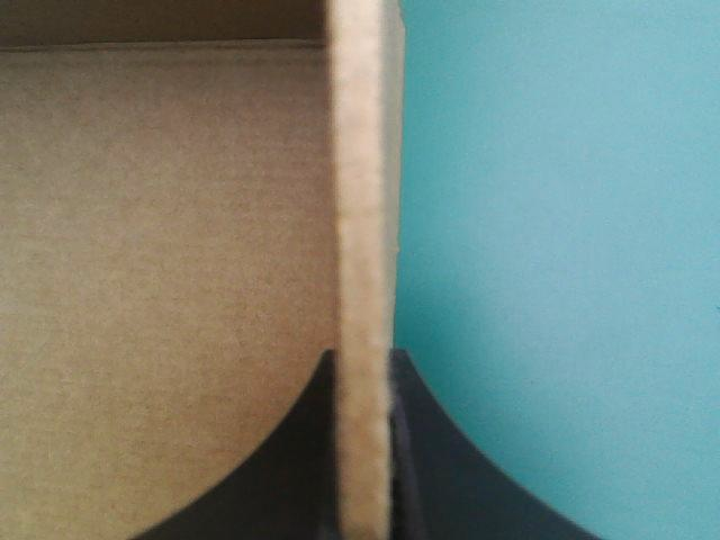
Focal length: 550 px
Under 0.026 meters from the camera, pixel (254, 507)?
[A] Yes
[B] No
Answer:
[B] No
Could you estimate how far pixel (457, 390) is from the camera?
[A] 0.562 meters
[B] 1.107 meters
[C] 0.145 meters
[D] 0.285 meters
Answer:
[D] 0.285 meters
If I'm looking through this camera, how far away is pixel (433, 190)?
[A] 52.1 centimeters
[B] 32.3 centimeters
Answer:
[B] 32.3 centimeters
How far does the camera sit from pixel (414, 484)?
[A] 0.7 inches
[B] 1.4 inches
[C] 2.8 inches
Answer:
[C] 2.8 inches
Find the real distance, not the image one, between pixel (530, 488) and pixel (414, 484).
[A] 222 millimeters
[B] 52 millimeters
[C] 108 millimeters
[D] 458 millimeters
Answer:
[A] 222 millimeters
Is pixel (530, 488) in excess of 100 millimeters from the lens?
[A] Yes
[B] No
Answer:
[A] Yes
